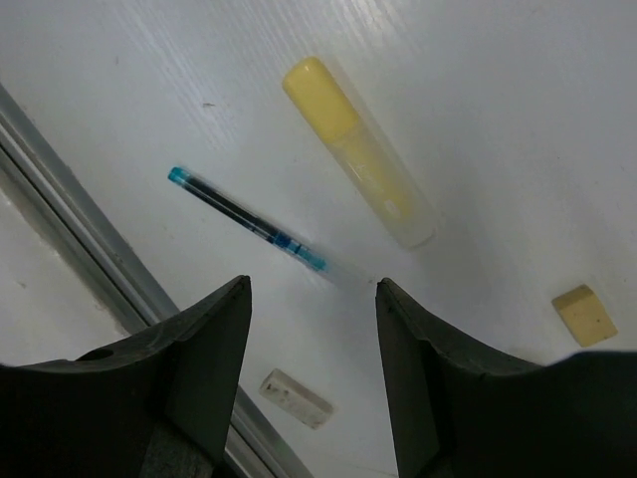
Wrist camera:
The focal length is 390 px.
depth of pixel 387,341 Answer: approximately 5in
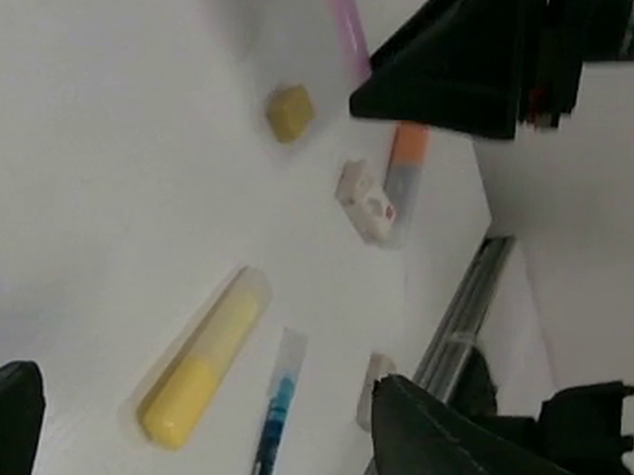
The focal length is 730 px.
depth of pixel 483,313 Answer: approximately 29in
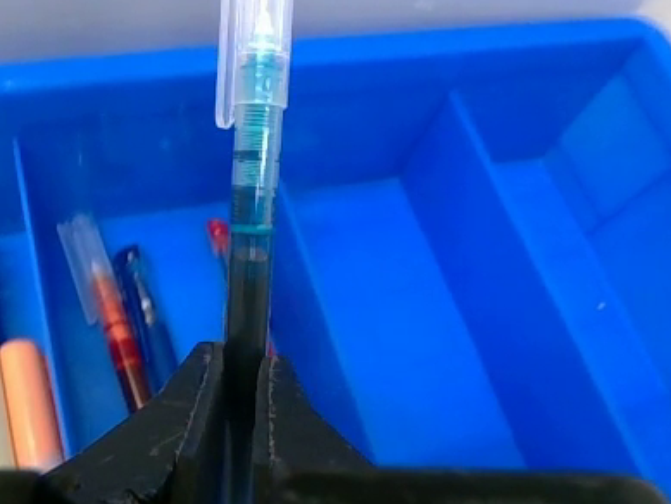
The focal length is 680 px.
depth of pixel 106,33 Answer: approximately 9in
